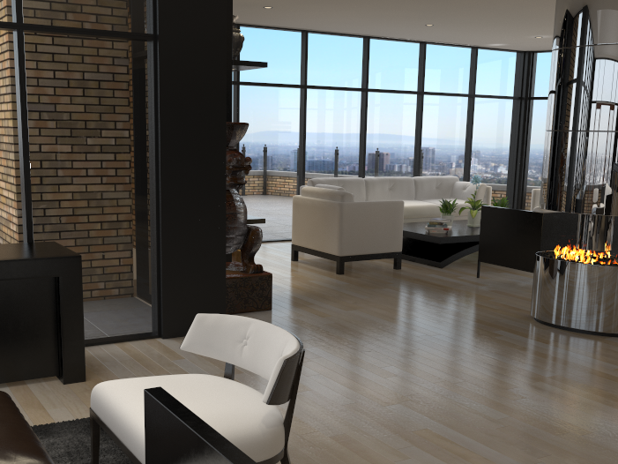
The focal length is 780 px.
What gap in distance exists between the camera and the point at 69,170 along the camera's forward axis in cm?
503

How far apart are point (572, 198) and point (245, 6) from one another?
429 centimetres

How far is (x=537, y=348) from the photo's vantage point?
5.38 m

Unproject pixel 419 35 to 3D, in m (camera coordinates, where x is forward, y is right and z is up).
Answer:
(10.68, 1.47, 2.61)

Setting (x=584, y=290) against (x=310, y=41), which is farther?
(x=310, y=41)

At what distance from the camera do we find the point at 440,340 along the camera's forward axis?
553 centimetres

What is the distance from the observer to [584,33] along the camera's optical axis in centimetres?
568

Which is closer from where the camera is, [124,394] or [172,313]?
[124,394]

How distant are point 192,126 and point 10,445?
3285mm

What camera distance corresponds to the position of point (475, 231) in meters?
9.09

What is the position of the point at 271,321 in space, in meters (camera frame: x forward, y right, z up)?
(5.98, -0.29, -0.69)

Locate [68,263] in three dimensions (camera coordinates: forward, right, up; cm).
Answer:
(430, -134, -17)

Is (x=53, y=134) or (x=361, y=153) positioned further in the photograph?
(x=361, y=153)

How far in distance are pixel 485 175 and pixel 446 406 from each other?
8586mm

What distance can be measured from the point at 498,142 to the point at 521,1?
468cm

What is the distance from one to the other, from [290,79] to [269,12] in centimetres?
154

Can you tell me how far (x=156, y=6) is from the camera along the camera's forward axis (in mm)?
5138

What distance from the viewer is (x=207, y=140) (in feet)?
17.7

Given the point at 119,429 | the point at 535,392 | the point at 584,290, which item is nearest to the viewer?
the point at 119,429

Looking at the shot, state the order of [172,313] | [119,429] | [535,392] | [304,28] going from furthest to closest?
[304,28], [172,313], [535,392], [119,429]

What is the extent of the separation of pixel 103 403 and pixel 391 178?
27.4 feet

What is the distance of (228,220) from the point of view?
6.19m

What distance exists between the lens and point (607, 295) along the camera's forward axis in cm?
572
